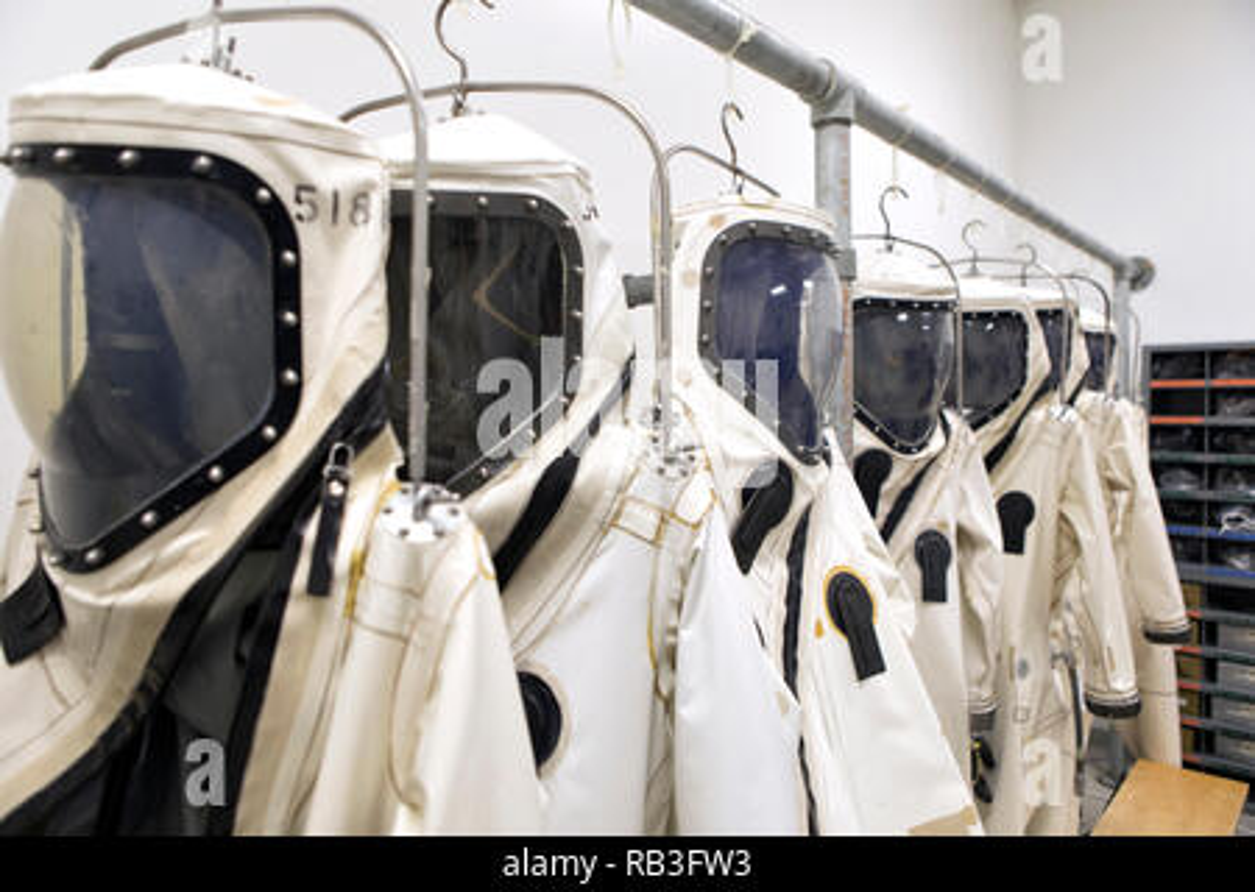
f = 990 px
How far off is the hanging protective suit at (598, 517) from whoever took this picture?
Answer: 42.8 in.
dist the black strap at (793, 648) to the zipper pull at (330, 519)?
Answer: They're about 27.6 in apart.
Estimate how far from the lens the suit sleeve at (732, 709) is.
Answer: Around 40.2 in.
Distance of the zipper pull from the lens?
Answer: I'd estimate 33.3 in.
Find the distance between the black strap at (793, 648) and the camera.
Answer: About 51.9 in from the camera.
I want to know how far the spot at (592, 319) is from the camera.
Answer: About 43.6 in.
Measure the straight-line distance from the spot at (110, 450) to the hanging protective suit at (598, 517).
Answer: It comes to 19.0 in.
how far away is the spot at (43, 600) from the suit sleeve at (732, 709)
Answer: I'd say 26.2 in.
